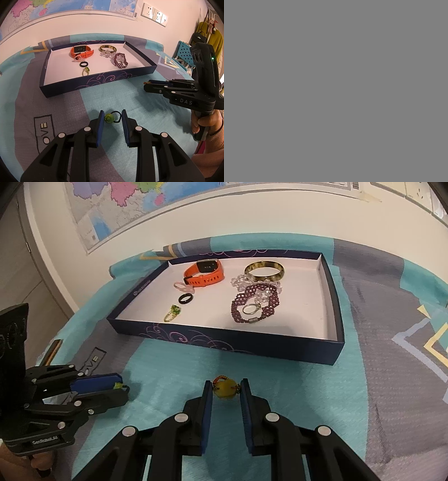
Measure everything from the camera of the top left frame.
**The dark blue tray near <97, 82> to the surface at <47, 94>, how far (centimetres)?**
10.4

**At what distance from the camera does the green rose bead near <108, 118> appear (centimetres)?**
12.0

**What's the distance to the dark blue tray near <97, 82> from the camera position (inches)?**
6.8

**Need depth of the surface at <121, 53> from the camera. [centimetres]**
25.4

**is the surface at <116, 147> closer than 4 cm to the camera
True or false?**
False.

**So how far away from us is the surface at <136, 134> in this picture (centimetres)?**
7.2

